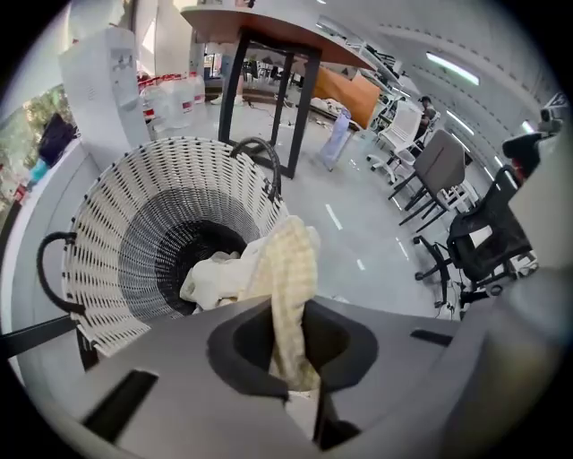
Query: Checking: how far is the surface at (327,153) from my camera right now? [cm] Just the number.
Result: 91.7
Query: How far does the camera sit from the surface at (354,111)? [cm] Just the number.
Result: 71.7
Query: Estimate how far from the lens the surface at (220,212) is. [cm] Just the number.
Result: 39.7
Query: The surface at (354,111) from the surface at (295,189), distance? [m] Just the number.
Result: 0.726
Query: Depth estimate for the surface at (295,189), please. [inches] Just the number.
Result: 33.0
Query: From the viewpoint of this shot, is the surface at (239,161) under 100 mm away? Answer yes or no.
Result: No
